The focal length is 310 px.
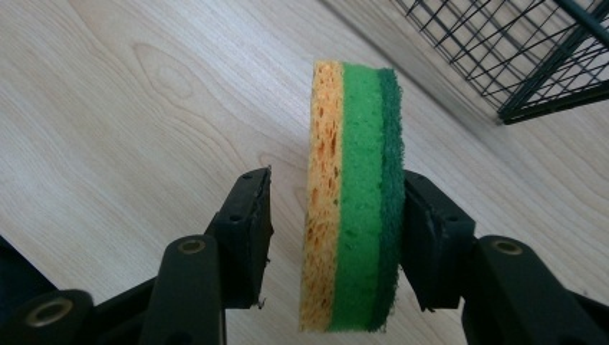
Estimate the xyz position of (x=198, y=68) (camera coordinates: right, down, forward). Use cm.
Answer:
(-6.2, -6.1, 18.2)

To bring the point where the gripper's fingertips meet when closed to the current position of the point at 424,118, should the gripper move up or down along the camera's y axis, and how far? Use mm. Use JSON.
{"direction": "up", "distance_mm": 38}

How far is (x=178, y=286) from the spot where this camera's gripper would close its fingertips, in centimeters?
6.4

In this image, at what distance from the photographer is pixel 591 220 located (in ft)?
0.60

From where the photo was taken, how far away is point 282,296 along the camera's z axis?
0.18 m

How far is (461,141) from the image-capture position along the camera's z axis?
0.18 metres

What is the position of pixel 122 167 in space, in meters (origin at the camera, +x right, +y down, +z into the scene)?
(-0.105, -0.003, 0.180)

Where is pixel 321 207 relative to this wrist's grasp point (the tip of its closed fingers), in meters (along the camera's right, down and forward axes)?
(-0.004, 0.004, -0.020)

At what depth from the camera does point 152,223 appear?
0.18m

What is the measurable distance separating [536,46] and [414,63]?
73 millimetres

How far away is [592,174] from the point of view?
182 mm

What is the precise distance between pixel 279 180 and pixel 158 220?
73 mm

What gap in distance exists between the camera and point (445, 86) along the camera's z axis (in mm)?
183

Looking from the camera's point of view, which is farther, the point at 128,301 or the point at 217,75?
the point at 217,75

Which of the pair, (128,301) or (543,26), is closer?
(128,301)

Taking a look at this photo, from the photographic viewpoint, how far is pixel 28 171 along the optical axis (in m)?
0.18

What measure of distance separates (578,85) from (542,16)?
0.05 metres

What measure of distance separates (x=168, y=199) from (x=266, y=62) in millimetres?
97

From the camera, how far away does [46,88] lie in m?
0.18

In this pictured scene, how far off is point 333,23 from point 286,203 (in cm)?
10.9

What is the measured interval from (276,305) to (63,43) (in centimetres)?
19.6

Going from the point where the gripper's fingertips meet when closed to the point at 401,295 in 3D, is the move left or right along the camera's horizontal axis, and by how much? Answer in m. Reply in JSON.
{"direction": "right", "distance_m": 0.047}

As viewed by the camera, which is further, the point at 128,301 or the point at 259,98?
the point at 259,98

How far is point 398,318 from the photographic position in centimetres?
17.8

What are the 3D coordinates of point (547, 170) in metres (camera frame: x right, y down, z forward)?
(0.144, -0.001, 0.182)
